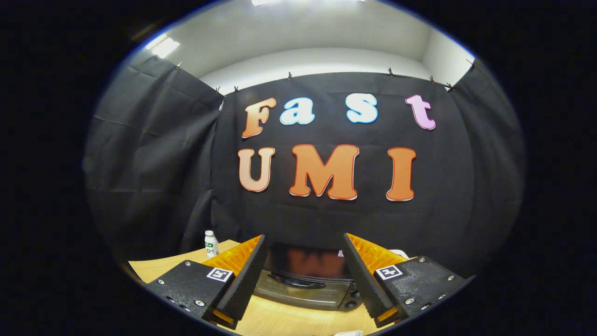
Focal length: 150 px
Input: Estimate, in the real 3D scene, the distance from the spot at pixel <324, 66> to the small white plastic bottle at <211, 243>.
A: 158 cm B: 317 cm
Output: A: 158 cm
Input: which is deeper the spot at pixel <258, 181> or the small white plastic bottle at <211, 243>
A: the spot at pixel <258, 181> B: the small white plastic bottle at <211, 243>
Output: A: the spot at pixel <258, 181>
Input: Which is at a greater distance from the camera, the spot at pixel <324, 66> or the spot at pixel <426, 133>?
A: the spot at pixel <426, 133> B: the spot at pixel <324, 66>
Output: B: the spot at pixel <324, 66>
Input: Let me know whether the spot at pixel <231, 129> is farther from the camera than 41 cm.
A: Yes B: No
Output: A: Yes
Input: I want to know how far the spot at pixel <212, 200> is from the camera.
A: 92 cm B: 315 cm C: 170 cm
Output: A: 92 cm
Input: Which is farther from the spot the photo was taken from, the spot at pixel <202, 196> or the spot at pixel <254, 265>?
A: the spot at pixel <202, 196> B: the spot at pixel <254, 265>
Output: A: the spot at pixel <202, 196>
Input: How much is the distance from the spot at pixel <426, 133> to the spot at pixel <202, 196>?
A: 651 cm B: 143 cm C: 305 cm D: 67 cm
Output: B: 143 cm
